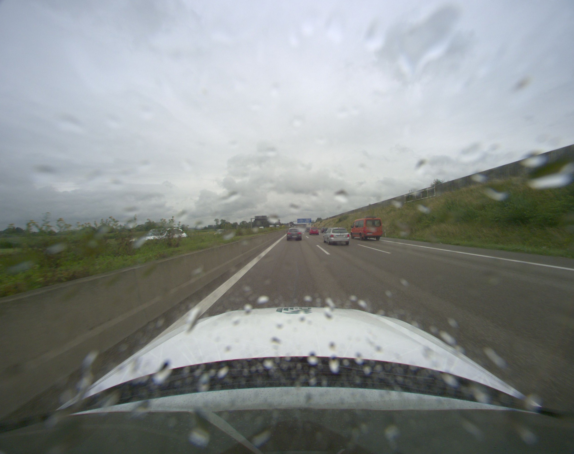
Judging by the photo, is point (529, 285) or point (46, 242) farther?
point (529, 285)

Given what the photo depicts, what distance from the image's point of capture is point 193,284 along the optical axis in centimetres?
513

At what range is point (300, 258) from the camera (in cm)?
1020

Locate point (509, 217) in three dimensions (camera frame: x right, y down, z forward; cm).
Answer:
(1711, -67, 1679)

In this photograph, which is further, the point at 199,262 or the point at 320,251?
the point at 320,251

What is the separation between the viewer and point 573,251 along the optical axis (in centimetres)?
1178

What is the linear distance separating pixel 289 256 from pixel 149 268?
7.62 meters

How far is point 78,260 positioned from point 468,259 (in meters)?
12.9

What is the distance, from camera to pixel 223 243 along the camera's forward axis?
8.29m

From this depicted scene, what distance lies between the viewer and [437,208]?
27179mm

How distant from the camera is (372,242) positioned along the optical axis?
1979 centimetres

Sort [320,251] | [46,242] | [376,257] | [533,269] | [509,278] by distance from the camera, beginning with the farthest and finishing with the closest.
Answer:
[320,251]
[376,257]
[533,269]
[509,278]
[46,242]

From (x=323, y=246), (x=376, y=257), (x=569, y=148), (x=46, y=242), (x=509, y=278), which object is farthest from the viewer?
(x=569, y=148)

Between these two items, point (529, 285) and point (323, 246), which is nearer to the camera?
point (529, 285)

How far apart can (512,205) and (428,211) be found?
14.5m

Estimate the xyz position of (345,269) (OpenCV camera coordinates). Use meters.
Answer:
(1.91, 1.52, 7.57)

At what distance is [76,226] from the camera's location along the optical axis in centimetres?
476

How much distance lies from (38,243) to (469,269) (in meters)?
11.4

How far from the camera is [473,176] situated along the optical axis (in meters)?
30.1

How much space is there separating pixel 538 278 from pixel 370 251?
739 cm

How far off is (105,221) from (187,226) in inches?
103

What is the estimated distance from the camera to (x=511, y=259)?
9.22 metres

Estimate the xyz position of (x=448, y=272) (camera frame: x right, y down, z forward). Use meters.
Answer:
(5.05, 1.49, 6.90)
